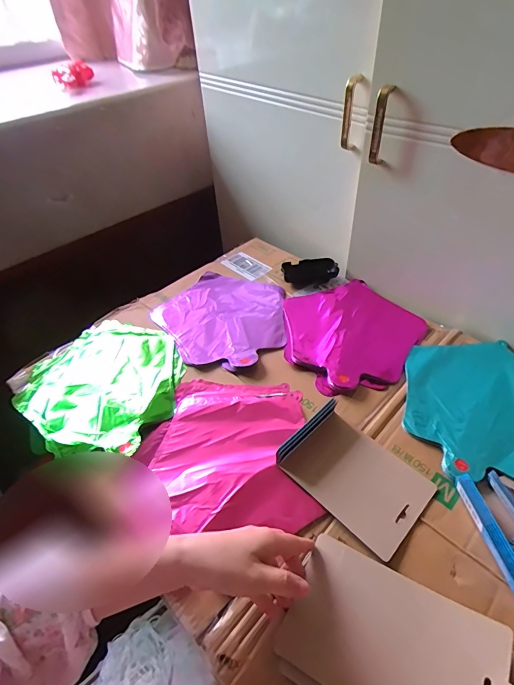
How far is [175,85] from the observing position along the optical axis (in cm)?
97.8

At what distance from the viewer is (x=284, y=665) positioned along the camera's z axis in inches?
13.66

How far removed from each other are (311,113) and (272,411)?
1.05 m

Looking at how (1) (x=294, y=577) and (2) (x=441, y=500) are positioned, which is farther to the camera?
(2) (x=441, y=500)

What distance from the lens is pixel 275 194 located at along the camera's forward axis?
49.12 inches

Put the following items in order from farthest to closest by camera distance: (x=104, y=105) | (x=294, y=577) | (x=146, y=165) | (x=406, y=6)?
(x=146, y=165), (x=104, y=105), (x=406, y=6), (x=294, y=577)

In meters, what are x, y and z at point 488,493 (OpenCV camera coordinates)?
(0.267, 0.174, 0.433)

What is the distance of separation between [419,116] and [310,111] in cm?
77.0

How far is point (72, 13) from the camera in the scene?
1.45 meters

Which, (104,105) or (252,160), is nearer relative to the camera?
(104,105)

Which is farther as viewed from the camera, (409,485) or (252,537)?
(409,485)

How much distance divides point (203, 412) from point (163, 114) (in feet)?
2.85

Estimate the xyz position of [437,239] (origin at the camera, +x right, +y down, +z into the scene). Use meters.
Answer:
(0.294, -0.167, 0.610)

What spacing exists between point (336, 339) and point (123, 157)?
31.28 inches

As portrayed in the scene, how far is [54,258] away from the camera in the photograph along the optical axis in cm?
93.3

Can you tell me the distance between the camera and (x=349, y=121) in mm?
603

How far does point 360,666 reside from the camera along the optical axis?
1.125 ft

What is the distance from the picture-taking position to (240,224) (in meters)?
1.20

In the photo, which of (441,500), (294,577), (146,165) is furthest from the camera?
(146,165)

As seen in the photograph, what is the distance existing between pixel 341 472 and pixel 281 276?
0.43m

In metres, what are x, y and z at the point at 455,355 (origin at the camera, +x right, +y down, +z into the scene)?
(0.318, 0.020, 0.601)

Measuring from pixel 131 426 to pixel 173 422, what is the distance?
0.186ft

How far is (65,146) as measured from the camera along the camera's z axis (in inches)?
32.59
